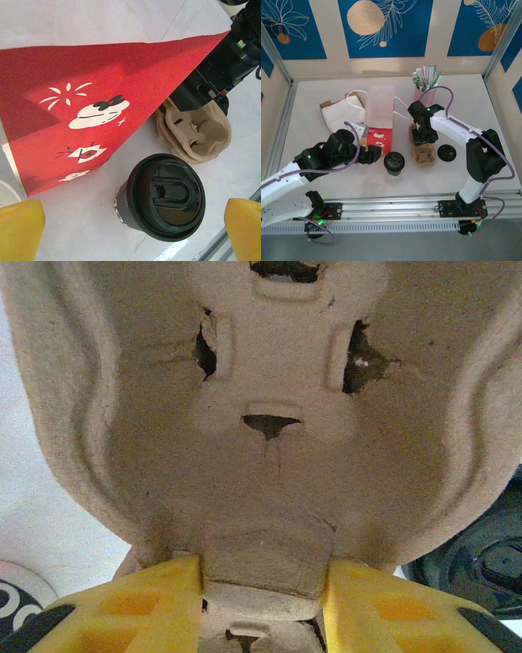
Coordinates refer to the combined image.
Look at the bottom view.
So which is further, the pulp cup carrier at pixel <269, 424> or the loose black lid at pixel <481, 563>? the loose black lid
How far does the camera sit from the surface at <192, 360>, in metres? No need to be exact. about 0.10 metres
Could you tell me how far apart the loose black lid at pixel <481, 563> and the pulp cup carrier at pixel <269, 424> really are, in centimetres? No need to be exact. about 13 centimetres
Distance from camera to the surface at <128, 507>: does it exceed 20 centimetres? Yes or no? no
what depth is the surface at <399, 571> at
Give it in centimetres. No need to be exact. about 17 centimetres
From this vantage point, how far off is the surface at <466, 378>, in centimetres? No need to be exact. about 6 centimetres
